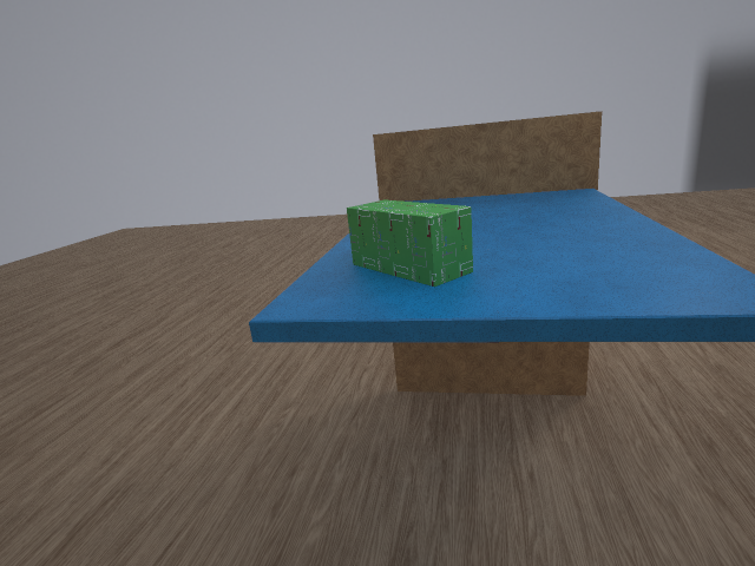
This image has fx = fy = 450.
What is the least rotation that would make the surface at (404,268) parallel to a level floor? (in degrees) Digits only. 90
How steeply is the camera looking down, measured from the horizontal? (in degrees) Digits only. 18
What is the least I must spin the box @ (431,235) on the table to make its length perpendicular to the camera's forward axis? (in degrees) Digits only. 52
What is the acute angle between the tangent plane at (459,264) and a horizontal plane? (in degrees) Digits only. 90
